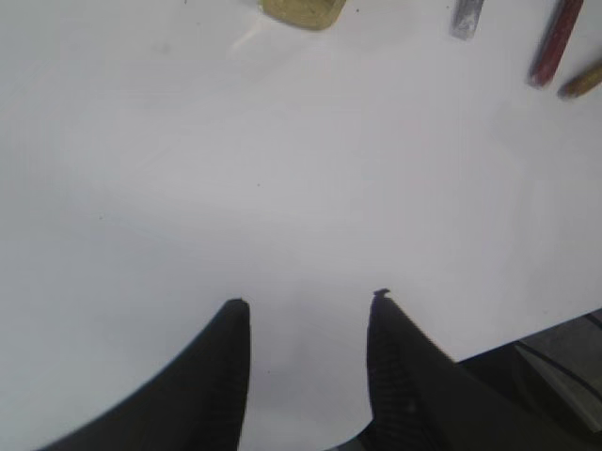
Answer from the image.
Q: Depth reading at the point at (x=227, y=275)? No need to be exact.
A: approx. 31 cm
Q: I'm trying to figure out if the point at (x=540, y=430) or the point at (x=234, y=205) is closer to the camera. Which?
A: the point at (x=540, y=430)
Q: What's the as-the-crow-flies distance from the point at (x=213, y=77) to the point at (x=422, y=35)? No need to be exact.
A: approx. 15 cm
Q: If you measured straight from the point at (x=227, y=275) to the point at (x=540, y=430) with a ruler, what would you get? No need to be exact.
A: approx. 26 cm
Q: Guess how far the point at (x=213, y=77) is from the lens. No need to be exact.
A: approx. 31 cm
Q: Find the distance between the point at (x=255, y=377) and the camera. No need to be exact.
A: approx. 31 cm
